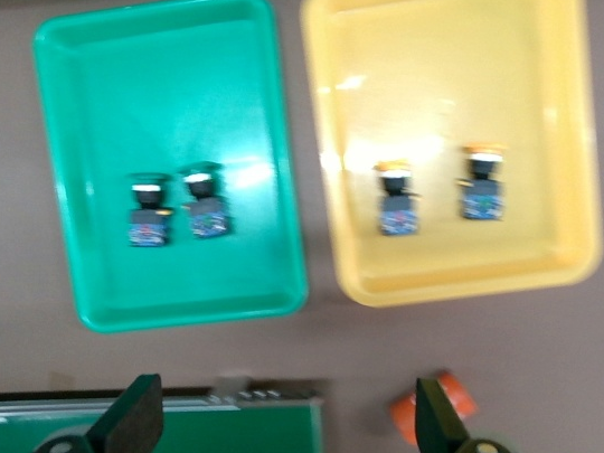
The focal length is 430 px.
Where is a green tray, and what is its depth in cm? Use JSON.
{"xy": [163, 86], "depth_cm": 46.6}
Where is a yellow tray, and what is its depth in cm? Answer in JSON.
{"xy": [436, 56], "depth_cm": 44.9}
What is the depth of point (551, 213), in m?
0.459
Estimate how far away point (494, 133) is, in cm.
45.4
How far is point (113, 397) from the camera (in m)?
0.500
